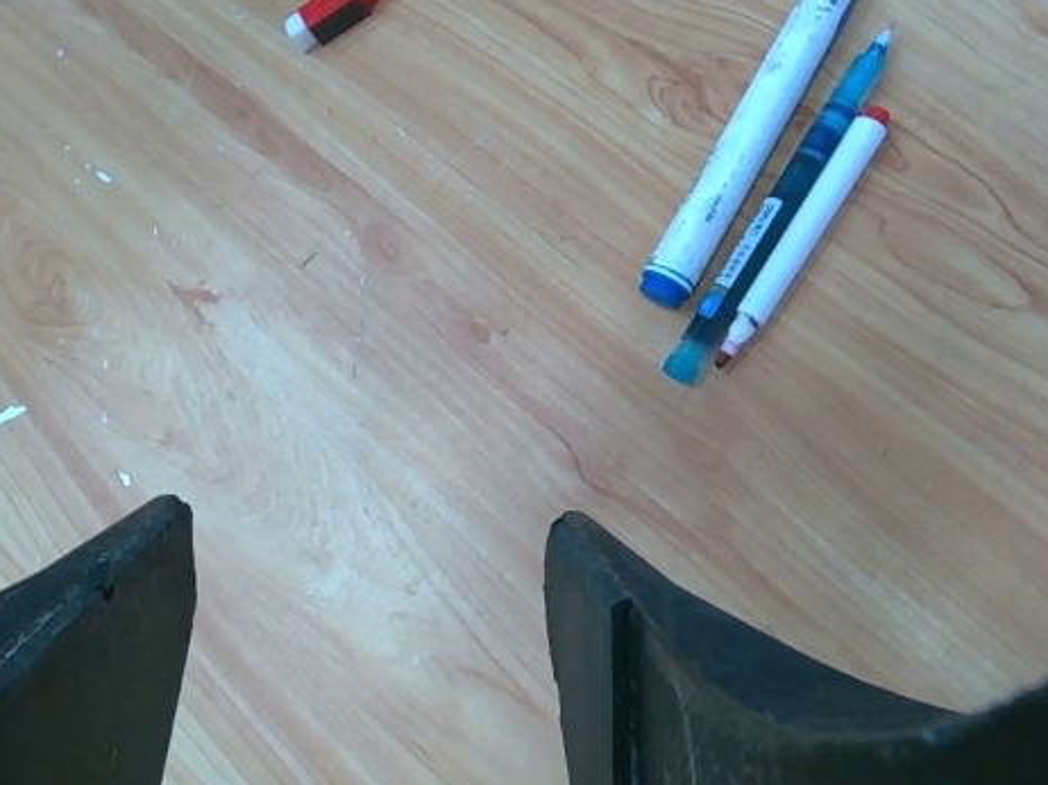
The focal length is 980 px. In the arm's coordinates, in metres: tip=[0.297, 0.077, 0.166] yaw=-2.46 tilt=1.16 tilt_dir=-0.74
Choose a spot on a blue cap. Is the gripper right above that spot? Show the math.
Blue cap: pixel (665, 291)
Spot straight below the gripper: (554, 597)
Offset right in the picture ≈ 0.039 m
Offset up in the picture ≈ 0.087 m
Picture right, in the arm's axes = (cos(yaw), sin(yaw)) = (cos(-2.46), sin(-2.46)) = (-0.777, -0.630)
Picture up, in the arm's axes = (-sin(yaw), cos(yaw)) = (0.630, -0.777)
Move = offset right × picture right + offset up × picture up = 0.039 × (-0.777, -0.630) + 0.087 × (0.630, -0.777) = (0.025, -0.092) m
Target = tip + move = (0.297, 0.077) + (0.025, -0.092) = (0.322, -0.015) m
Length of the move = √(0.025² + (-0.092)²) = 0.095 m
Lined up (within 0.02 m)? 0.095 ≥ 0.02, so no
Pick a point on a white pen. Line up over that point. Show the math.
White pen: pixel (865, 132)
Spot straight below the gripper: (554, 597)
Offset right in the picture ≈ 0.098 m
Offset up in the picture ≈ 0.127 m
Picture right, in the arm's axes = (cos(yaw), sin(yaw)) = (cos(-2.46), sin(-2.46)) = (-0.777, -0.630)
Picture up, in the arm's axes = (-sin(yaw), cos(yaw)) = (0.630, -0.777)
Move = offset right × picture right + offset up × picture up = 0.098 × (-0.777, -0.630) + 0.127 × (0.630, -0.777) = (0.004, -0.160) m
Target = tip + move = (0.297, 0.077) + (0.004, -0.160) = (0.301, -0.083) m
Length of the move = √(0.004² + (-0.160)²) = 0.160 m
Already lined up (within 0.02 m)? 0.160 ≥ 0.02, so no
